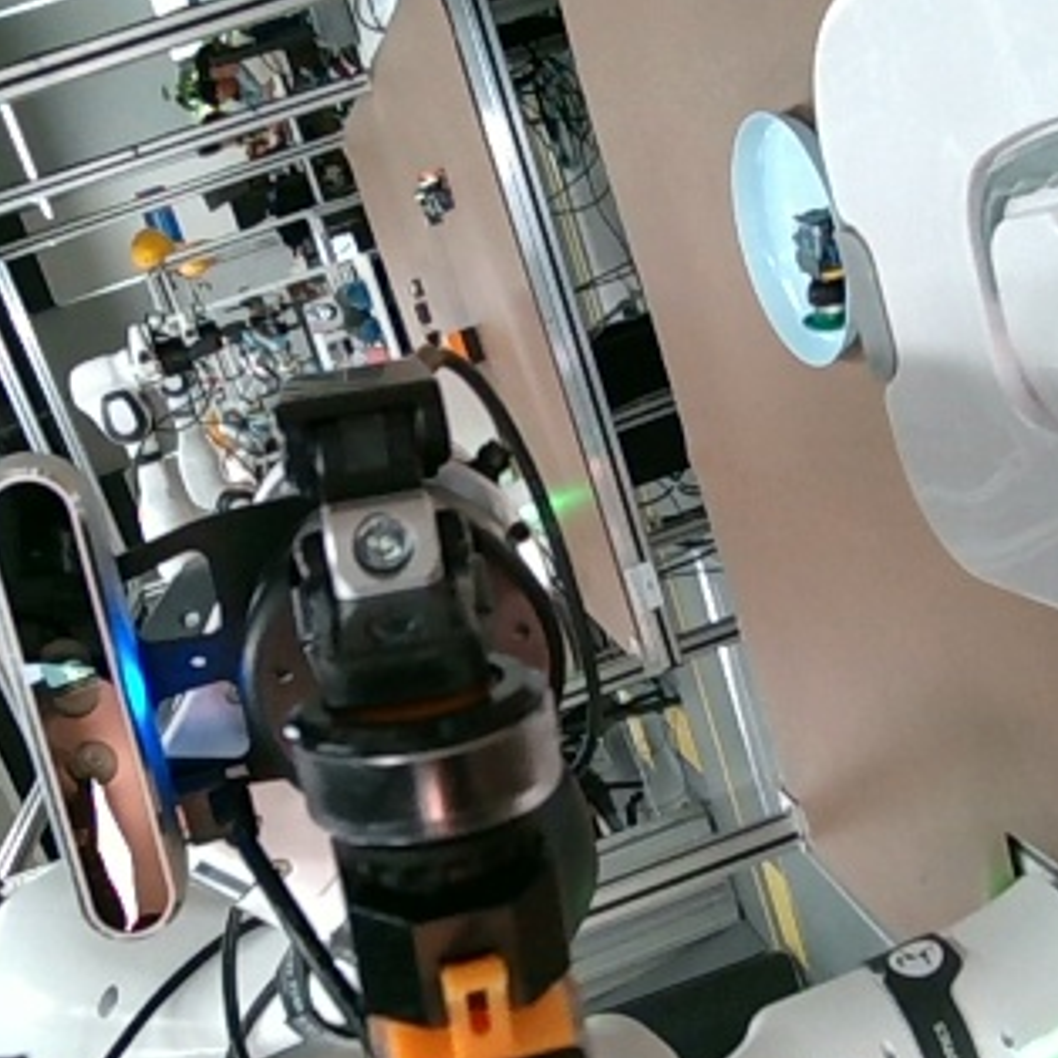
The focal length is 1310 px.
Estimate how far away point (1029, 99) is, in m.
0.377
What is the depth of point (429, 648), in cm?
24.7
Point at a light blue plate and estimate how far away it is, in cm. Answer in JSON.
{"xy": [783, 187], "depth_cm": 92.6}
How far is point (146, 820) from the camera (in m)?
0.307
